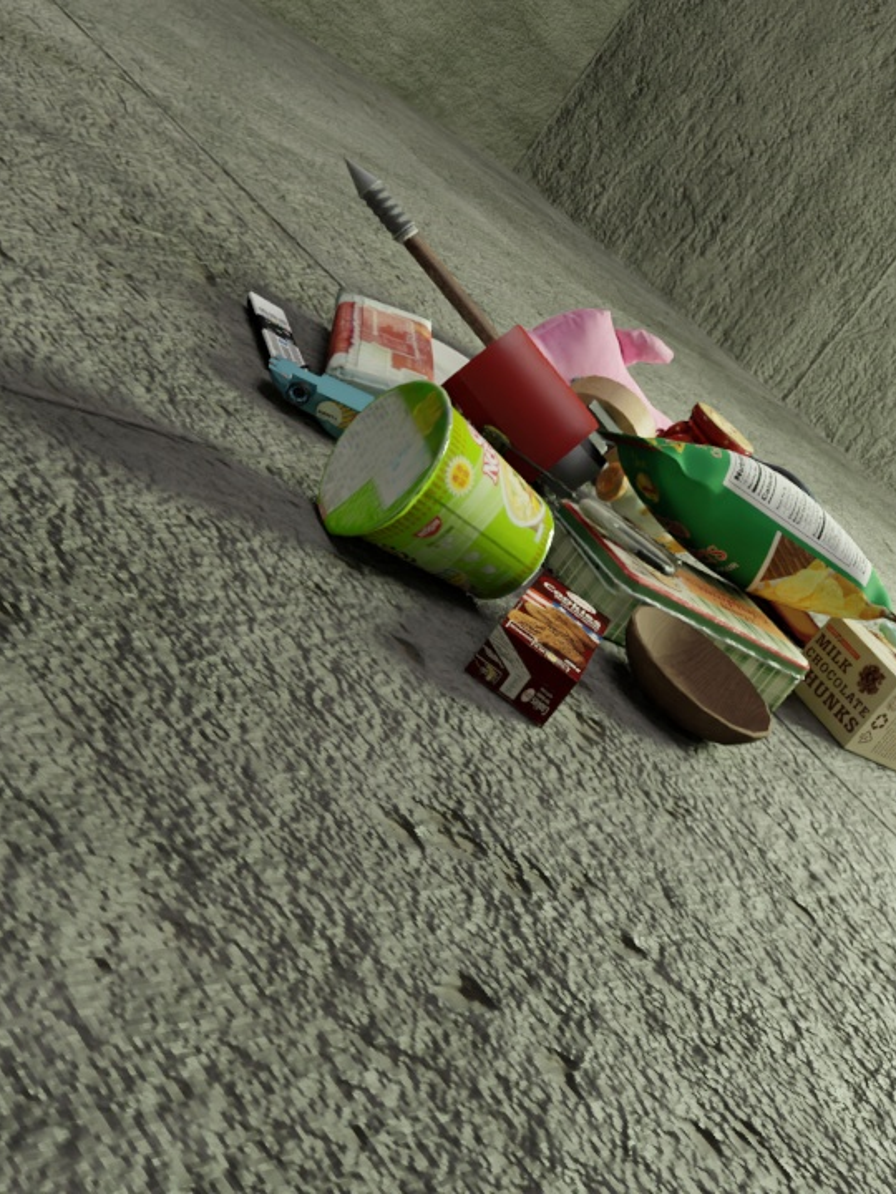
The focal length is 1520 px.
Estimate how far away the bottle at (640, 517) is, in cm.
131.6
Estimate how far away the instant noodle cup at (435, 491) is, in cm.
86.1
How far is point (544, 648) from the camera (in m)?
0.841
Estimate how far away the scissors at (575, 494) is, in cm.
104.8
